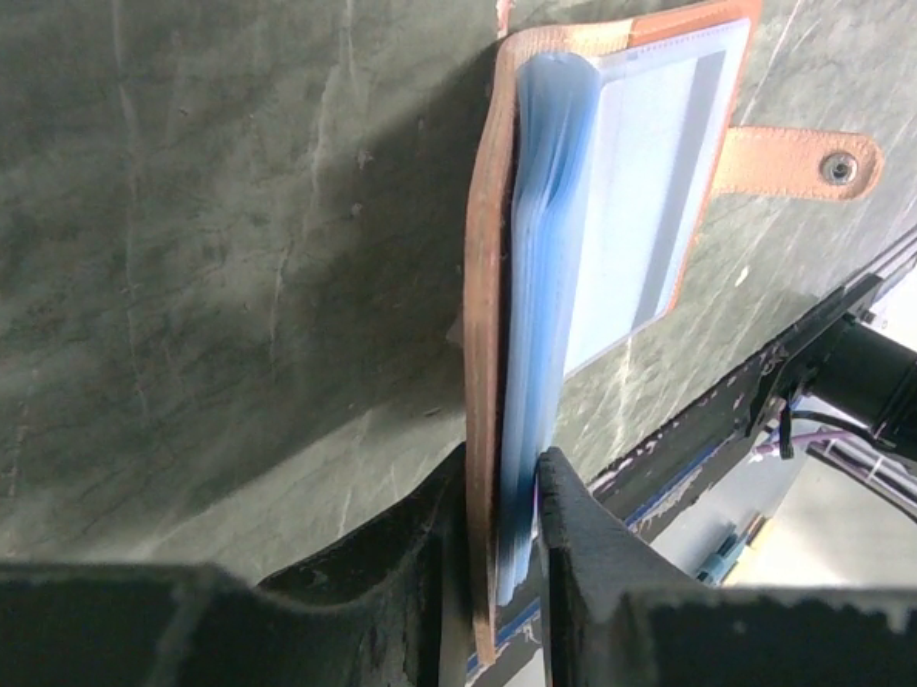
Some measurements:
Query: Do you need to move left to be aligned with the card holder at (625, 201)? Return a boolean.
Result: False
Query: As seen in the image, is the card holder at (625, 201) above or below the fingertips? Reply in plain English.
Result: In the image, the card holder at (625, 201) is above the fingertips.
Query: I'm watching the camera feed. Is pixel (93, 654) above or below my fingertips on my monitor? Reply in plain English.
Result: Pixel (93, 654) appears below the fingertips in the camera image.
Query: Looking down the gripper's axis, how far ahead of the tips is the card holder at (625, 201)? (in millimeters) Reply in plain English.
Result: Along where the gripper points, the separation between its tips and the card holder at (625, 201) is 62mm.
